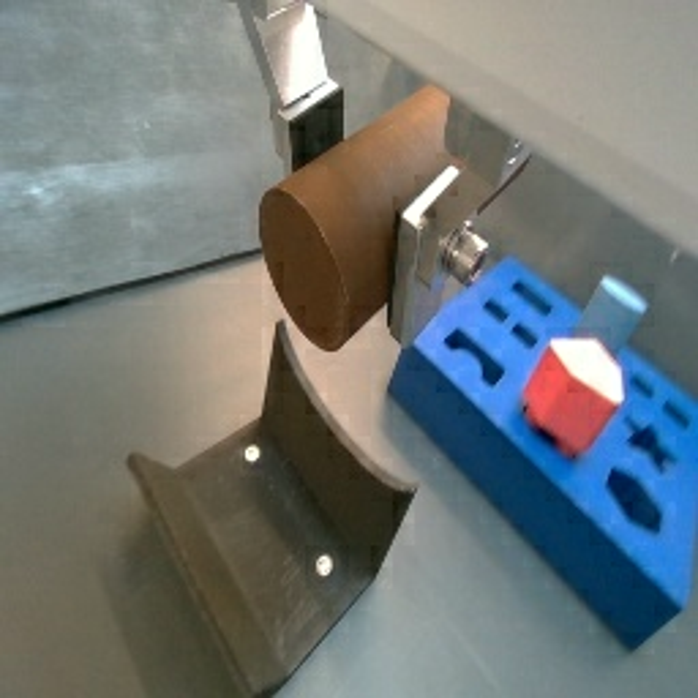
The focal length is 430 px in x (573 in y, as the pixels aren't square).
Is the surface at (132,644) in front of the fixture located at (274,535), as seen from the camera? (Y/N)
Y.
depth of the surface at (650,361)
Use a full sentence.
The camera sees the surface at (650,361) at a depth of 50.2 cm.
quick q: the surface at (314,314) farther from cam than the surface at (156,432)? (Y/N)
N.
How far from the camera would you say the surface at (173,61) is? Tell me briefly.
The surface at (173,61) sits 41.0 cm from the camera.
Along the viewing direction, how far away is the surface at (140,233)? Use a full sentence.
The estimated depth of the surface at (140,233) from the camera is 37.6 cm.
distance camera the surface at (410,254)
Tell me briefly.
The surface at (410,254) sits 11.7 cm from the camera.
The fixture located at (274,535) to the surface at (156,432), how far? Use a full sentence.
The 3D distance between the fixture located at (274,535) and the surface at (156,432) comes to 10.1 cm.
